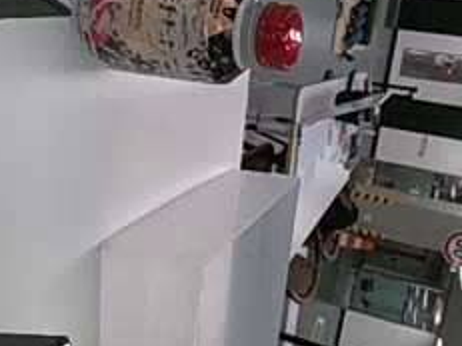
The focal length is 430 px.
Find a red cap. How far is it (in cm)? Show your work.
Position in the image: (281, 21)
Edges: (276, 69), (282, 5)
Apparent span = √((282 − 276)² + (69 − 5)²) = 64 px
True span ≈ 3.5 cm
Depth = focal length × true span / apparent span = 430 × 3.5 / 64 = 23.5 cm
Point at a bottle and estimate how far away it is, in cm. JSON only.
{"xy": [179, 25], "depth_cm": 23.5}
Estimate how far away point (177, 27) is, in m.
0.235
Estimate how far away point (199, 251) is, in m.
0.323
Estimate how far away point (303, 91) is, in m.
1.239
